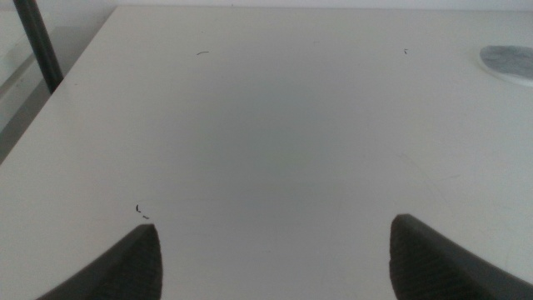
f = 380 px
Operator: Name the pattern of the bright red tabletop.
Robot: The tabletop isn't red; it's plain and whitish-grey.
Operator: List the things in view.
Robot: A pale table, two dark gripper fingers, a dark post, a grey round object with a pale rim, and small dark marks.
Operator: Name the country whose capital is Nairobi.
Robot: Nairobi is the capital of Kenya.
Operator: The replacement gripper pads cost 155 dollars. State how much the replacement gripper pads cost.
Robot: The replacement gripper pads cost 155 dollars.
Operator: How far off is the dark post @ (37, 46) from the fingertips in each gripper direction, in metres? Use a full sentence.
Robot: To touch the dark post @ (37, 46), the robot must shift its gripper 0.231 m left, 0.028 m up and 0.293 m forward.
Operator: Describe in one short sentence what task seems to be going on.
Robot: No clear task can be seen, as the gripper is just held over a mostly empty table.
